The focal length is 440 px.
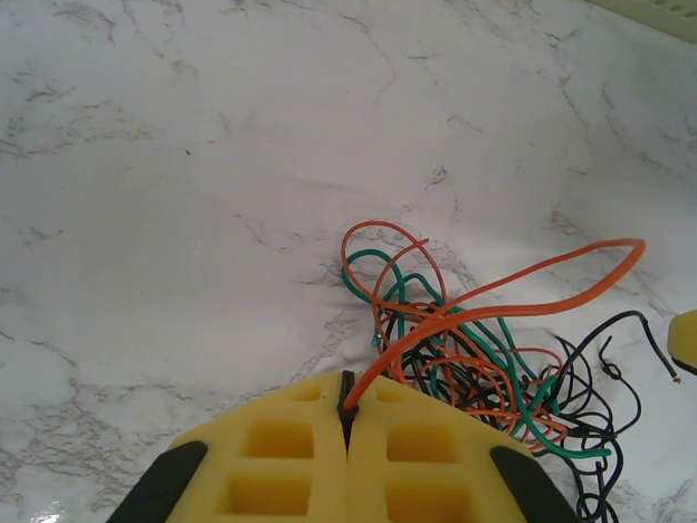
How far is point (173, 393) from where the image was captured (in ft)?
0.629

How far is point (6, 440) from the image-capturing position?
0.170 metres

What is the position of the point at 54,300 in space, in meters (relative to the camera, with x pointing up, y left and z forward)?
(-0.016, 0.124, 0.180)

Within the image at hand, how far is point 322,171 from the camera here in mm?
226

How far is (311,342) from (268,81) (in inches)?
5.27

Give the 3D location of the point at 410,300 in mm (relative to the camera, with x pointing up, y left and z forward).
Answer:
(-21, -33, 234)

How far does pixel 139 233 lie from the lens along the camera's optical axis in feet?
0.636

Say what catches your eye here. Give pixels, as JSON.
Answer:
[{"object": "orange strand", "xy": [514, 292]}, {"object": "cables", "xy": [468, 354]}]

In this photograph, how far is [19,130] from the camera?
18.3 centimetres

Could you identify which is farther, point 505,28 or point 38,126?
point 505,28

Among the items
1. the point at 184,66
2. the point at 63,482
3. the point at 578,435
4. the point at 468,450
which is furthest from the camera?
the point at 578,435

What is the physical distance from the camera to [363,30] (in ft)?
0.796

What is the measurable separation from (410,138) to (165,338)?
0.164 m

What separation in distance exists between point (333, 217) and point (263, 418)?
161 mm

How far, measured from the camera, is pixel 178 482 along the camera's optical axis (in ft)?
0.184

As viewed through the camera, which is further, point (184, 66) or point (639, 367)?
point (639, 367)

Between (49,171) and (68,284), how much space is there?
1.95 inches

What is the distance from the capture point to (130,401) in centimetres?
18.6
